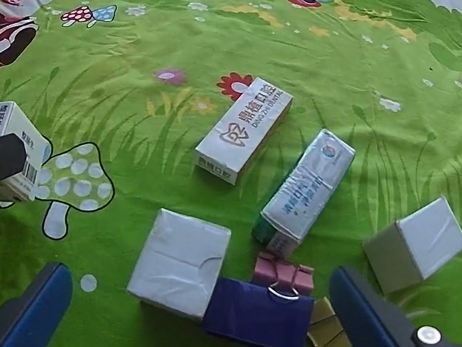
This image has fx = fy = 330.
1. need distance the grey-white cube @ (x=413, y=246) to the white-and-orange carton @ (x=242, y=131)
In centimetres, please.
12.1
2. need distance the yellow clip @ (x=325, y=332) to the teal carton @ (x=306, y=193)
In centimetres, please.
7.4
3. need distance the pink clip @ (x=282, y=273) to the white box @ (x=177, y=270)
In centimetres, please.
6.0
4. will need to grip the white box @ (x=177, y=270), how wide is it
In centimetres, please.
3.4
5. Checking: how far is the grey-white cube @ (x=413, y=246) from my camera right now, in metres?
0.137
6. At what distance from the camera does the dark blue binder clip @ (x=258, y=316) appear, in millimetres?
136
